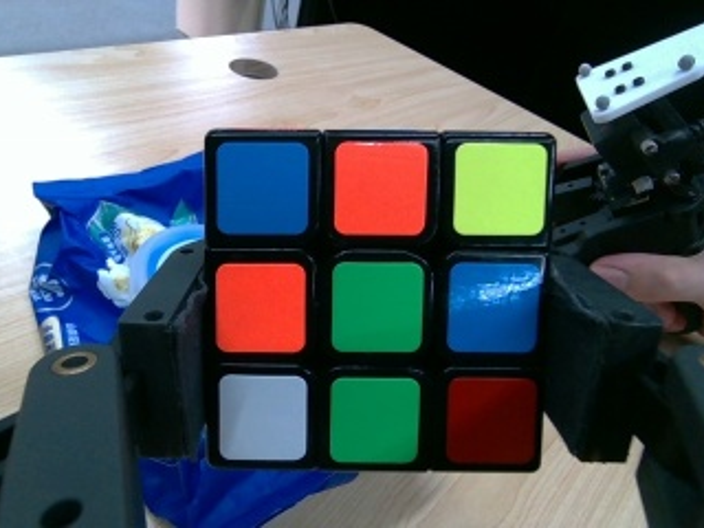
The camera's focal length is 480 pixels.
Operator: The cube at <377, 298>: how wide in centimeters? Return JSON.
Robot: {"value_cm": 6.1}
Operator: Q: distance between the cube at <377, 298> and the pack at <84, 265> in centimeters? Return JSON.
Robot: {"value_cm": 17.7}
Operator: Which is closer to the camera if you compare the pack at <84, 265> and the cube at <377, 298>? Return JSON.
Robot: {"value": "cube"}
